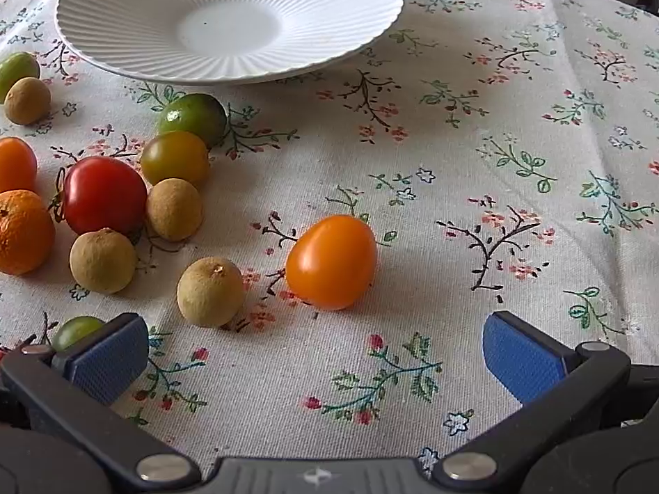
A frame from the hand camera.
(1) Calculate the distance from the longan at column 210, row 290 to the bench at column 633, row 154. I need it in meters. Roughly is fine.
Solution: It's about 0.25m.
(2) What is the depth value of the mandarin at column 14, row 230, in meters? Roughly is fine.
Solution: Roughly 0.18m.
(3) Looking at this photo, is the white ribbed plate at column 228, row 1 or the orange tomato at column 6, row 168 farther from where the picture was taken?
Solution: The white ribbed plate, it's more distant.
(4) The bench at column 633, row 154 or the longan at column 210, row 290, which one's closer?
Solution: The nearer one is the longan.
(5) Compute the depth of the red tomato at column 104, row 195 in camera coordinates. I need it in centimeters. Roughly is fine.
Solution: Around 20cm.
